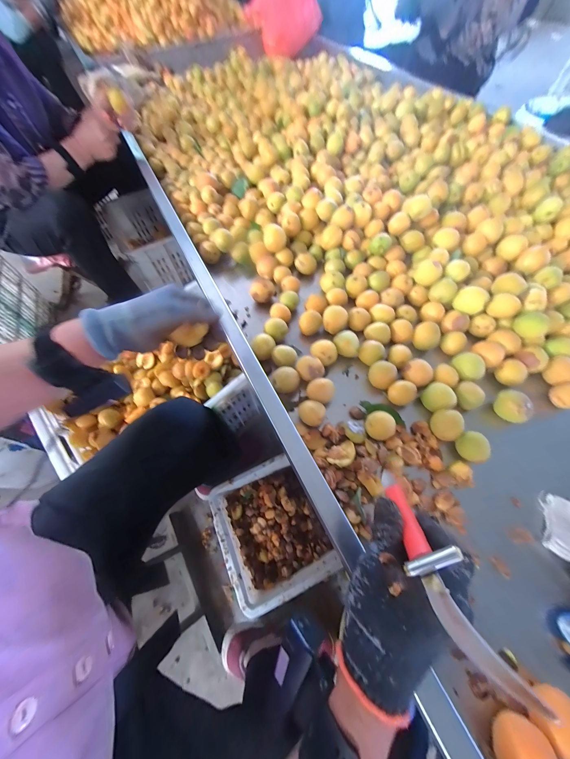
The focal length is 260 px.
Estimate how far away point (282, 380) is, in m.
0.388
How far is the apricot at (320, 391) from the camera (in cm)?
39.8
